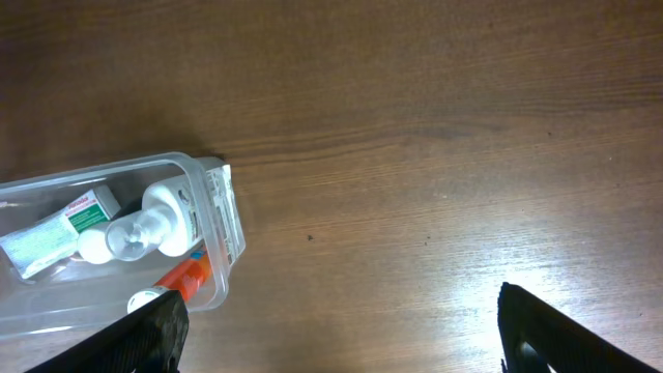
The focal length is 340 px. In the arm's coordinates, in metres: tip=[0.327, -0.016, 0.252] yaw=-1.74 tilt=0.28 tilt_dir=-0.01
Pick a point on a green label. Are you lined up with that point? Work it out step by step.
Green label: pixel (93, 211)
Where the gripper would land: (341, 181)
Gap right in the image ≈ -0.246 m
Gap up in the image ≈ -0.027 m
Image right, in the arm's axes = (cos(yaw), sin(yaw)) = (cos(-1.74), sin(-1.74)) = (-0.168, -0.986)
Image up, in the arm's axes = (-sin(yaw), cos(yaw)) = (0.986, -0.168)
Move = gap right · image right + gap up · image up = -0.246 · (-0.168, -0.986) + (-0.027) · (0.986, -0.168) = (0.015, 0.247) m
Goal = tip + move = (0.327, -0.016) + (0.015, 0.247) = (0.342, 0.231) m
Distance to move = √(0.015² + 0.247²) = 0.247 m
Lined up (within 0.02 m)? 0.247 ≥ 0.02, so no
